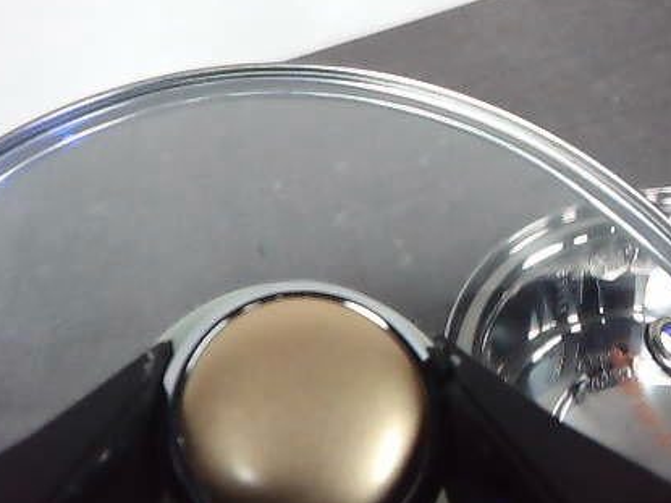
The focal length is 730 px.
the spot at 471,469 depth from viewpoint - 4.2 inches
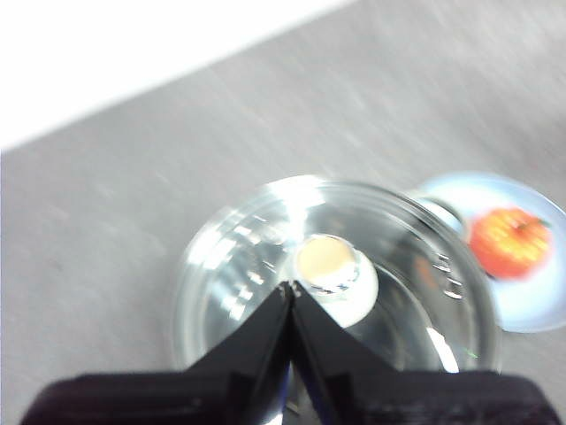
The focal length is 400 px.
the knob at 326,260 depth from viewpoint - 10.3 inches
